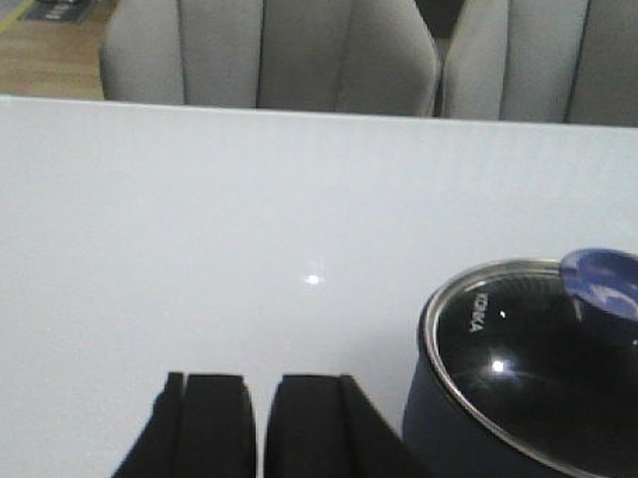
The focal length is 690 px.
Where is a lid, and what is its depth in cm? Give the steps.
Location: (574, 356)
Opposite edges: (565, 259), (565, 473)
Size in pixels = 473 - 259 = 214 px
True size ≈ 10.5 cm
Distance from the camera = focal length * true size / size in pixels = 690 * 10.5 / 214 = 33.9 cm
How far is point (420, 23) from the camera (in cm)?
100.2
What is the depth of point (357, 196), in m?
0.67
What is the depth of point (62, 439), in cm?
41.0
